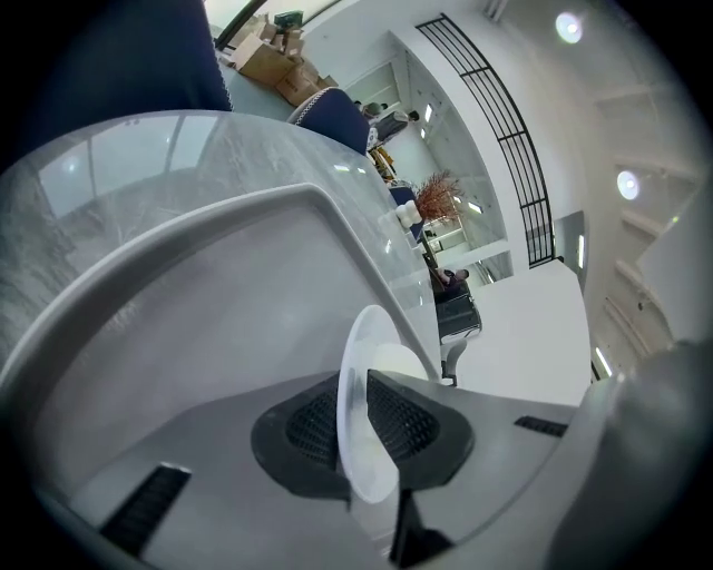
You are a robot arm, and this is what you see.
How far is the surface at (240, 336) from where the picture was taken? 7.2 cm
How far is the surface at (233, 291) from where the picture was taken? 7.6 cm
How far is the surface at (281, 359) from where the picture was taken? 8.7 cm
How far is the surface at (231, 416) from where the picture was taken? 5.4 cm
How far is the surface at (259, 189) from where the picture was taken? 12.1 cm
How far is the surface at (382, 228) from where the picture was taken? 37.0 cm
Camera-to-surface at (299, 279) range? 11.6 cm
